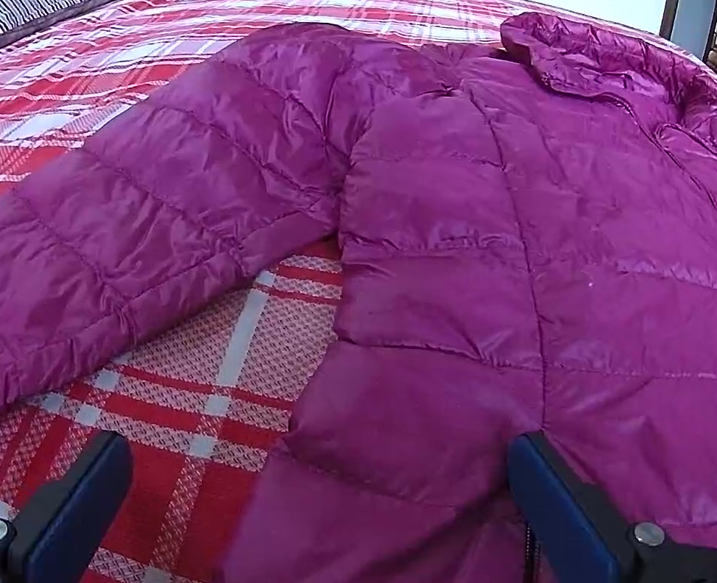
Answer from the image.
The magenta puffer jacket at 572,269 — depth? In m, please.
0.148

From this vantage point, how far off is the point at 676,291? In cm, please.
14.4

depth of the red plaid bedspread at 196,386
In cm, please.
13.4

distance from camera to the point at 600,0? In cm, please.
167.9

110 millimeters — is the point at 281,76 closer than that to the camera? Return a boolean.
False

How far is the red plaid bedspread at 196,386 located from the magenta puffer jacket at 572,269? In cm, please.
13.3

